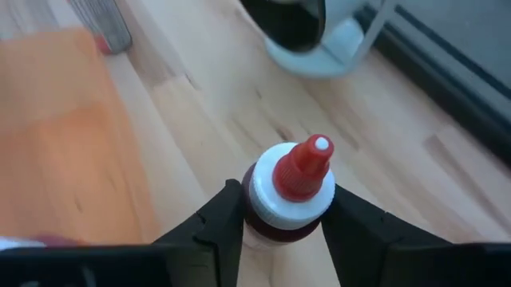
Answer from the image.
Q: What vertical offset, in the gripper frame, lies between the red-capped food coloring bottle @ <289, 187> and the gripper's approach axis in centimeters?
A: Up by 1.5 centimeters
